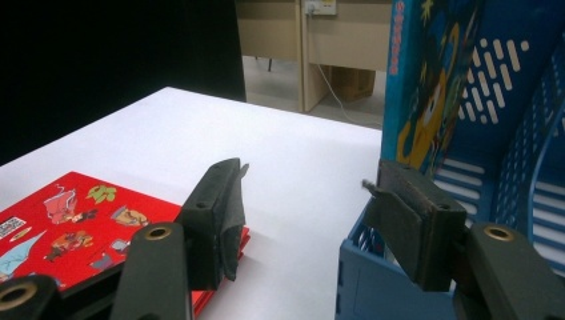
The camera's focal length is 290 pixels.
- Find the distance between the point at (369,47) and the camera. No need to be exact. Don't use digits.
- One hundred forty-nine centimetres.
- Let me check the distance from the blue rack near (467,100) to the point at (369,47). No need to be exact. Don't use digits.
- One hundred thirty-one centimetres.
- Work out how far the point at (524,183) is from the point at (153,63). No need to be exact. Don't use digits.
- One hundred fifty-one centimetres.
